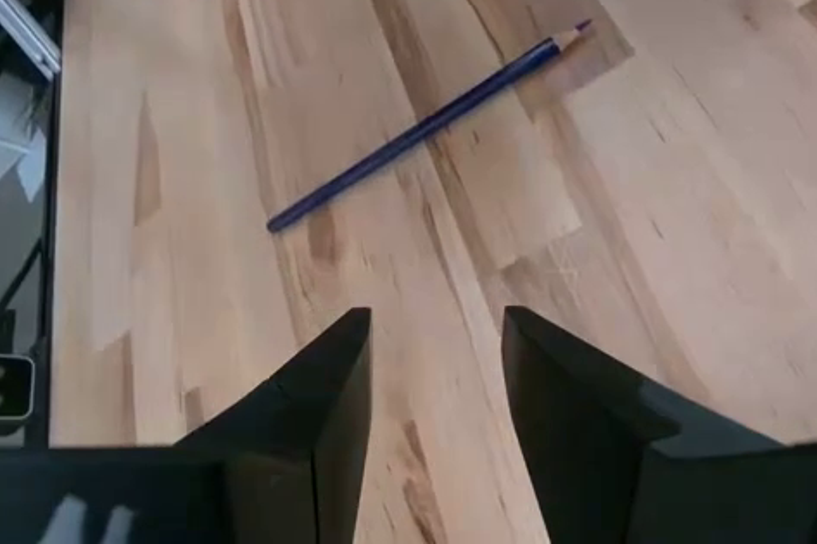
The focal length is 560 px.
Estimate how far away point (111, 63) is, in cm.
47.2
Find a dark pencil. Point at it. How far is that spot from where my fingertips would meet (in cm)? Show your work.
Where the fingertips would meet: pixel (444, 329), depth ≈ 10.9 cm
Dark pencil: pixel (550, 49), depth ≈ 22.1 cm
Ahead = object depth - fingertip depth = 22.1 - 10.9 = 11.2 cm
Right of the fingertips ≈ 5.3 cm
Down from the fingertips ≈ -9.2 cm
Straight-line distance = √(ahead² + right² + down²) = √(11.2² + 5.3² + (-9.2)²) = 15.4 cm
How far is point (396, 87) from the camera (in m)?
0.269
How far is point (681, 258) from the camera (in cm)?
17.6
